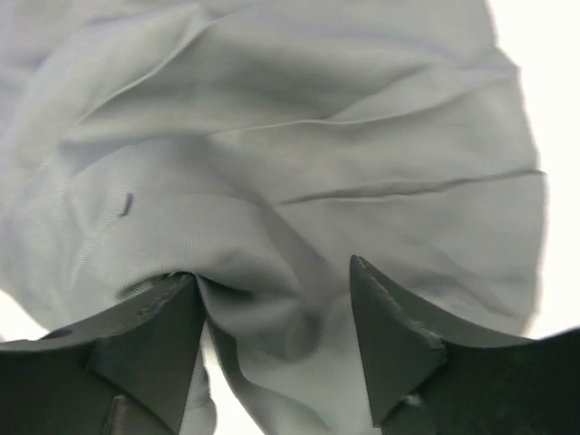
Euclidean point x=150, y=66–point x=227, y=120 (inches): 2
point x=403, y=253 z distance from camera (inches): 8
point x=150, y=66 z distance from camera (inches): 7
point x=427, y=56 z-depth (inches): 7
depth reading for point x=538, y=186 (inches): 8
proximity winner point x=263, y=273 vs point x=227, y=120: point x=263, y=273
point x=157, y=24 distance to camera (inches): 7
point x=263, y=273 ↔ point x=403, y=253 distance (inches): 4
